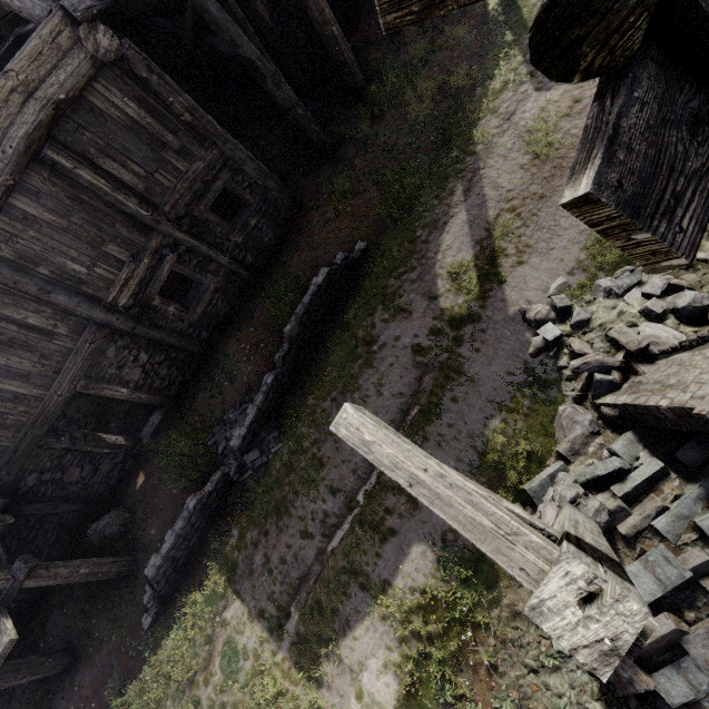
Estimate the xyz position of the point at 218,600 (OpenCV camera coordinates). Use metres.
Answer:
(-2.70, 4.87, 7.06)

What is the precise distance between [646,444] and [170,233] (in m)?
9.83

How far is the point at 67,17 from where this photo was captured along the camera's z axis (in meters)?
5.98

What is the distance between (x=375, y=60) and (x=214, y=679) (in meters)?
16.6

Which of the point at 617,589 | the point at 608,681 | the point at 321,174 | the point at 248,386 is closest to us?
the point at 617,589

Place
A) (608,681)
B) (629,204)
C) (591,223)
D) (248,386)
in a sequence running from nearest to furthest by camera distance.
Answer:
1. (629,204)
2. (591,223)
3. (608,681)
4. (248,386)

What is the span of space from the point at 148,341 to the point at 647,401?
32.7ft

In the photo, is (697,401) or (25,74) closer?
(697,401)

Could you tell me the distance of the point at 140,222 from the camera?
7882mm

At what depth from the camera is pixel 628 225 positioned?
3.49 ft

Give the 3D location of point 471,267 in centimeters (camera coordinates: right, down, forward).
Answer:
(237, -176, 722)

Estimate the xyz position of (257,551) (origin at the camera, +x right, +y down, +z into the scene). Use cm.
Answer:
(-193, 391, 707)

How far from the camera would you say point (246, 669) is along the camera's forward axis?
248 inches

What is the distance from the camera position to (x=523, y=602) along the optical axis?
5098 millimetres

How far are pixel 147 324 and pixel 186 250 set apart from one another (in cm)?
204

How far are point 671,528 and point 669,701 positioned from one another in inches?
74.1

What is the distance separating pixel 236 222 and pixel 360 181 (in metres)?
3.58

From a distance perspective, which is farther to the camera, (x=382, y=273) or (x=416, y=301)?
(x=382, y=273)

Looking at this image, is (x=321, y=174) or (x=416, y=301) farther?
(x=321, y=174)

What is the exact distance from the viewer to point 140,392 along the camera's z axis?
30.3ft

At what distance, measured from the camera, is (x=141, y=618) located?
7662 millimetres

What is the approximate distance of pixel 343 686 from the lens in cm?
558

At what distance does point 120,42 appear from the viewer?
6526mm
